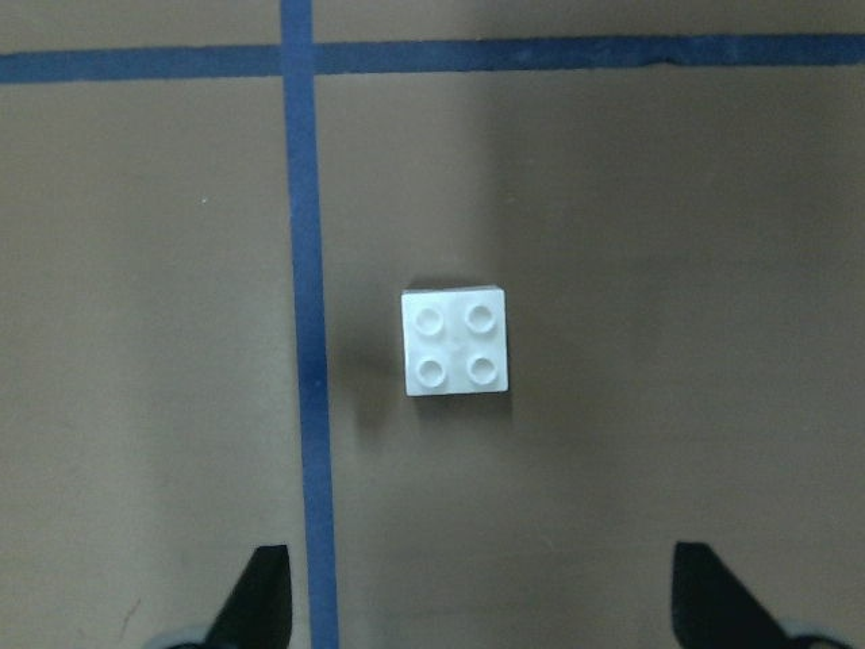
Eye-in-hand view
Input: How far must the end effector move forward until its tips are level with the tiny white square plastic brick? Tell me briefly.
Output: Roughly 33 millimetres.
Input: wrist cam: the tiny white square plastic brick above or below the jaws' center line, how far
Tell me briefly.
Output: About 53 millimetres up.
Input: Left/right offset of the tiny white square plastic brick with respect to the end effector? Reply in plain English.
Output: 7 millimetres to the left to line up with the tiny white square plastic brick.
